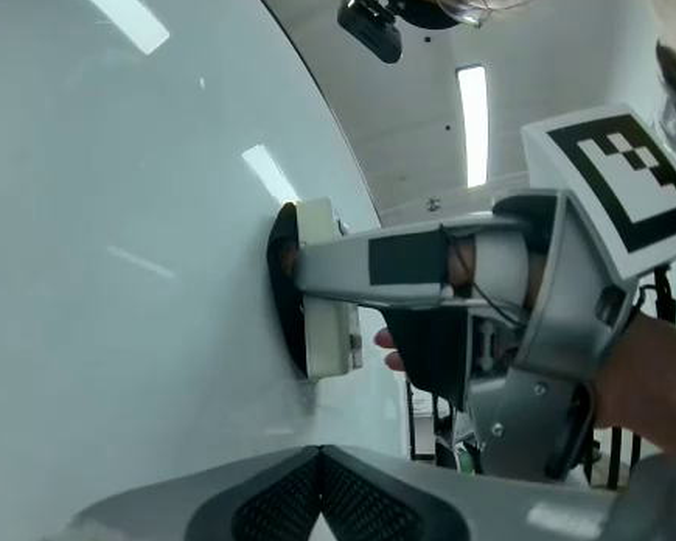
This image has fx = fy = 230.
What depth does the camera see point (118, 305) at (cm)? Roughly 5.5 centimetres.
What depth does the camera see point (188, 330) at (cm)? Roughly 7.7 centimetres.
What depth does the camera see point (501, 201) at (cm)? Roughly 8.1 centimetres.
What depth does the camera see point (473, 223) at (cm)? Roughly 8.5 centimetres.
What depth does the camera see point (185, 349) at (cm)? Roughly 7.3 centimetres.
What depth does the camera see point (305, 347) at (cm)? Roughly 12.8 centimetres.
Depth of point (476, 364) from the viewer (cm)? Roughly 11.2 centimetres.
